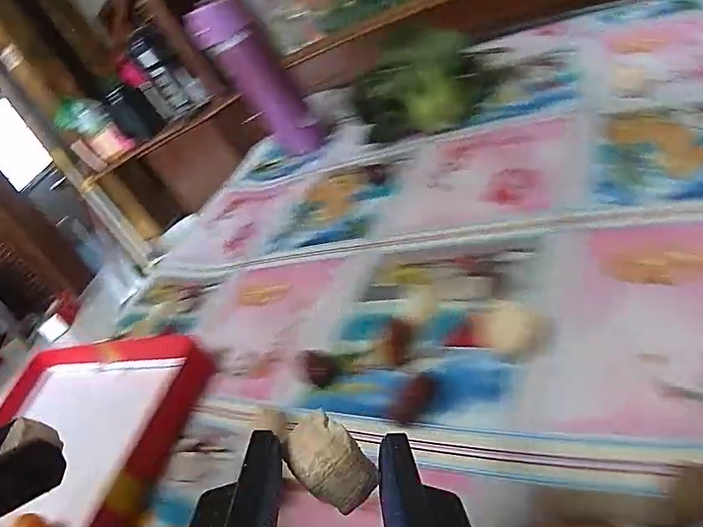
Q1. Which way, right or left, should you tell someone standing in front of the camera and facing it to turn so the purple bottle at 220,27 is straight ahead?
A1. Right.

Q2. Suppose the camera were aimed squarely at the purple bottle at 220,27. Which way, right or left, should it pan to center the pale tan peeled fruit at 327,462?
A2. Right.

